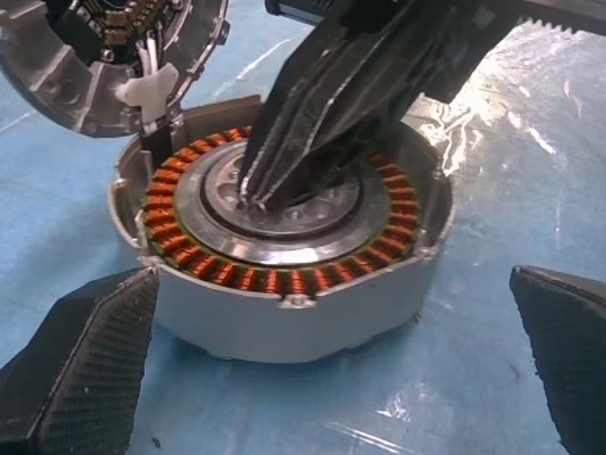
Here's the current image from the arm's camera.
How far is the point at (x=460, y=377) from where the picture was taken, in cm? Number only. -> 14.6
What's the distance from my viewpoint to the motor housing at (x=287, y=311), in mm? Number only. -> 116
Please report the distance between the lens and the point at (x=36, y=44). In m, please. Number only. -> 0.108
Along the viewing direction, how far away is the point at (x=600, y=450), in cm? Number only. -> 7.7
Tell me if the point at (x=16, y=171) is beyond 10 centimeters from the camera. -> yes
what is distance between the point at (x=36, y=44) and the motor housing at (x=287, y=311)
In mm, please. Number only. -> 79
